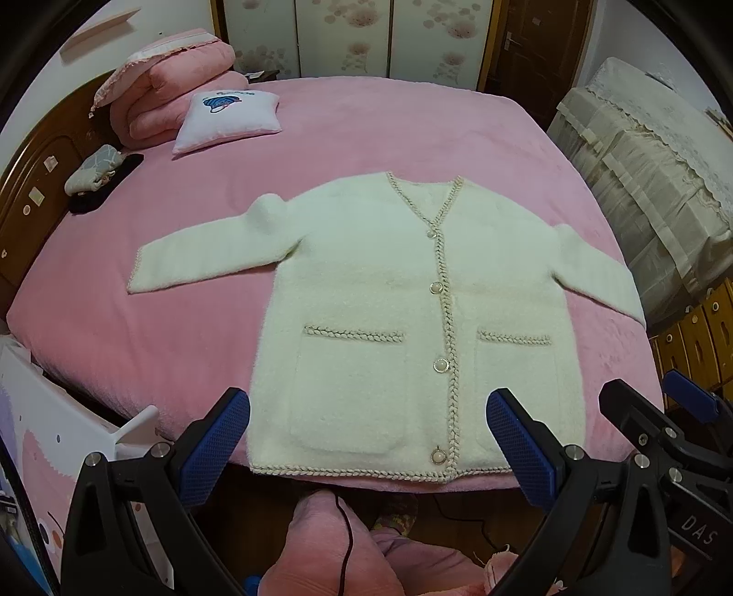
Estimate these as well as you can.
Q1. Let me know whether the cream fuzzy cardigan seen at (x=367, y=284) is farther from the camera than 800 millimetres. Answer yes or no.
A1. no

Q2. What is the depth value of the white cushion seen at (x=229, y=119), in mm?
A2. 749 millimetres

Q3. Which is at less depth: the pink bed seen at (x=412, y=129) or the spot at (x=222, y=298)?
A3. the spot at (x=222, y=298)

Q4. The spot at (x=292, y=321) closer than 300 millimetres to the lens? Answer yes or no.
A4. no

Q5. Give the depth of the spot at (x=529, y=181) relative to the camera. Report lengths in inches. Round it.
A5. 27 inches

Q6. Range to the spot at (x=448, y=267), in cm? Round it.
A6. 50 centimetres

